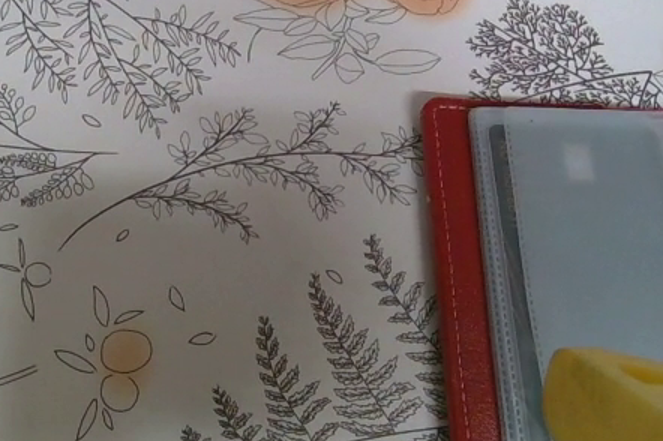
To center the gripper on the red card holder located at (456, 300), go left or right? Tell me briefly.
Pretty sure it's right.
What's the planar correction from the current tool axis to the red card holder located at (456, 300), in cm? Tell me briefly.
The gripper should go 5.3 cm right and 2.8 cm down.
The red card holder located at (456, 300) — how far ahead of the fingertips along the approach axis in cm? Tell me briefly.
I'd say 5.4 cm.
